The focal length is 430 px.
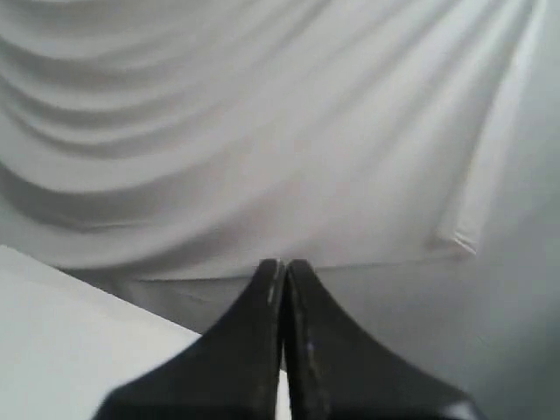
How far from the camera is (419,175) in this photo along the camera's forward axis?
0.78m

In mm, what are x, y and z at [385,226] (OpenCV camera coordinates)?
(200, 65, 812)

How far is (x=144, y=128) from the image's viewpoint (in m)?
0.79

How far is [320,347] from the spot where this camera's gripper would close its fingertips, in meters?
0.05

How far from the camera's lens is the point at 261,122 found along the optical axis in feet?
2.53

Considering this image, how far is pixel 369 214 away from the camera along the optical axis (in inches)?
31.72

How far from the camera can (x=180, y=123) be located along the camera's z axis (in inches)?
30.95

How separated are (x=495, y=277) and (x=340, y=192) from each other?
0.35m

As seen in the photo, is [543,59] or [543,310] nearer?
[543,59]

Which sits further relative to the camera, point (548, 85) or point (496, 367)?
point (496, 367)

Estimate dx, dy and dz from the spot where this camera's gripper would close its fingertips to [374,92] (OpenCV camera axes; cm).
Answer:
(15.9, -20.2, 61.2)

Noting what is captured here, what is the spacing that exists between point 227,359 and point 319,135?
2.347ft

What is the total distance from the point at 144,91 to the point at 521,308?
0.83 meters

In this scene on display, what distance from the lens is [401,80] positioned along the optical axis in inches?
28.47

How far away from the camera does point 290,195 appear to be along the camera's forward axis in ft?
2.65

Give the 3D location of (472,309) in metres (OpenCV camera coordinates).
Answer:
(0.389, 0.238, 0.877)

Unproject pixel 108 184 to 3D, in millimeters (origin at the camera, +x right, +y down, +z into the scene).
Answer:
(-326, -14, 830)

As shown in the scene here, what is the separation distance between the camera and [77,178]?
83.1 centimetres

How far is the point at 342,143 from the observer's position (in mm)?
766

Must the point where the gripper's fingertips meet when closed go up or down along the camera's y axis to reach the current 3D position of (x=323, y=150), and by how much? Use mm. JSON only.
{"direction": "up", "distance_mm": 107}

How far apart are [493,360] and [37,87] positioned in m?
1.03

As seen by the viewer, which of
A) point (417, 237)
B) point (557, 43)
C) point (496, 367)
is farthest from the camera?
point (496, 367)

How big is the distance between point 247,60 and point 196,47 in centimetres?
8.7

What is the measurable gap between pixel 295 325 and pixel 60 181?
2.818ft

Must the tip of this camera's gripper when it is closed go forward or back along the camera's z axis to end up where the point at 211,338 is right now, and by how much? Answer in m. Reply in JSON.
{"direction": "back", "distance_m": 0.043}

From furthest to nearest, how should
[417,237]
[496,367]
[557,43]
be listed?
1. [496,367]
2. [417,237]
3. [557,43]

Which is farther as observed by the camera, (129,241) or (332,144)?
(129,241)
